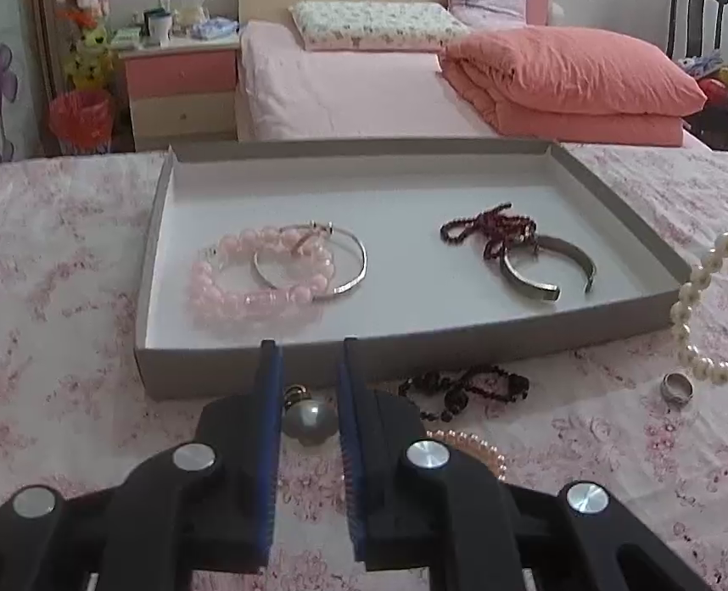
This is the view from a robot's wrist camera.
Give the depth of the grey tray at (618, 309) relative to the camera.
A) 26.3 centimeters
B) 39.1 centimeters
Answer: A
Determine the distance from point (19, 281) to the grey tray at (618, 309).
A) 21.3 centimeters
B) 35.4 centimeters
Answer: B
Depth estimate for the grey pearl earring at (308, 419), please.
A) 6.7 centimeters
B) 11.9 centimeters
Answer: B
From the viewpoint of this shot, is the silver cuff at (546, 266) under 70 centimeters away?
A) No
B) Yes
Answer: B
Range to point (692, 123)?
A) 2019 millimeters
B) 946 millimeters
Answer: A
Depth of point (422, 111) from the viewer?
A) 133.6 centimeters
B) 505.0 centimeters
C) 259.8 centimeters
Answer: A
